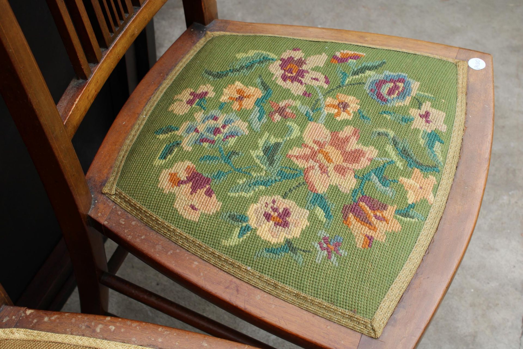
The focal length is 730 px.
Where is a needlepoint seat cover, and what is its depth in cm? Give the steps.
Location: (300, 166)
Edge pixels: (122, 150), (451, 181)
Size in the image = sqrt((451 - 122)**2 + (181 - 150)**2) = 330 px
Actual size ~ 34.0 cm
Depth = focal length * actual size / size in the image = 730 * 34.0 / 330 = 75.2 cm
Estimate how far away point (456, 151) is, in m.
0.769
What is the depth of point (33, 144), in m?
0.658
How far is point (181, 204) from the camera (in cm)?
72.3
